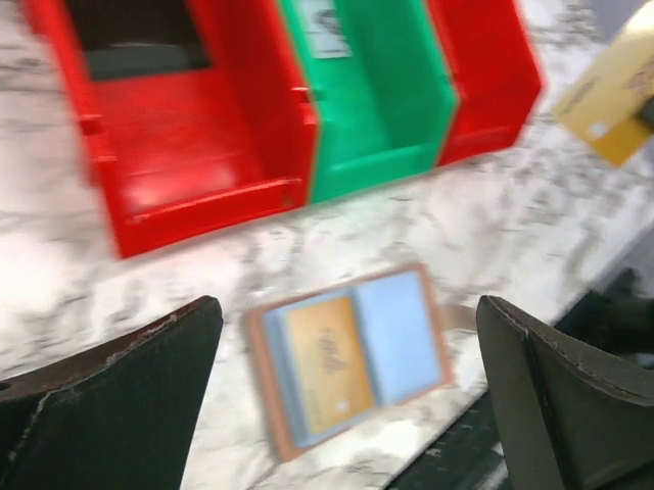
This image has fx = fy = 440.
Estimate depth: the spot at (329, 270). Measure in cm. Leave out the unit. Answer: 34.0
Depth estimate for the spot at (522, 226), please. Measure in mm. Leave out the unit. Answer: 454
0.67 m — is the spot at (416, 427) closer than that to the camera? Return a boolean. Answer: True
